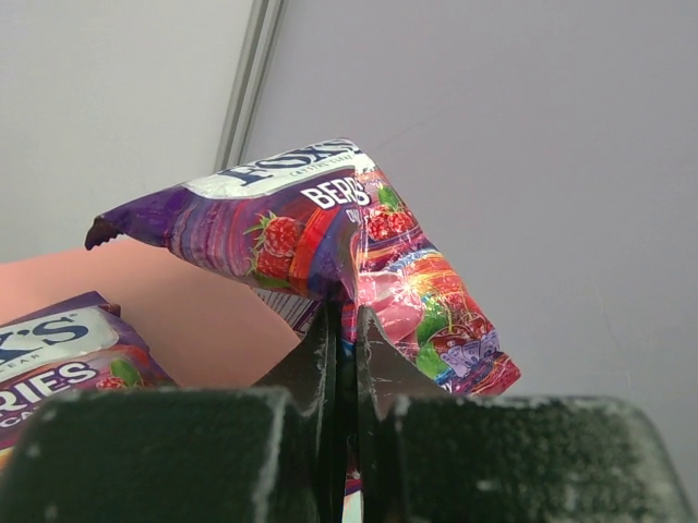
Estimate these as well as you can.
Distance from camera: which is greater, point 425,169 or point 88,448?
point 425,169
Has point 485,323 got more than 7 centimeters of space between it and the camera? Yes or no?
yes
need distance point 503,160 to point 586,277
approx. 19 centimeters
